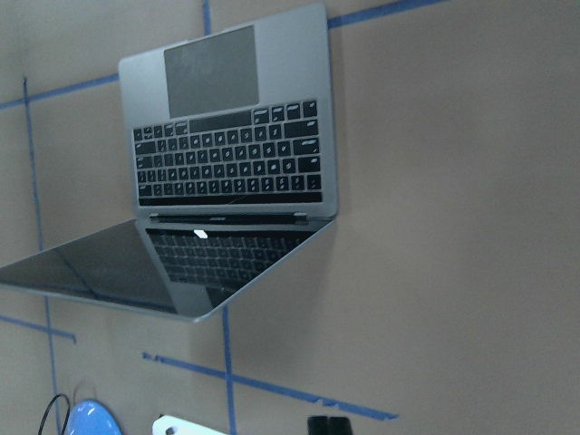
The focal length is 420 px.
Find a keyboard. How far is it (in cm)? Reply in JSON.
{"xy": [256, 156], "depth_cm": 46.0}
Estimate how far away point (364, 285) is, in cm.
42.0
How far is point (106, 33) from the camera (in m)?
0.578
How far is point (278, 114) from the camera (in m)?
0.441
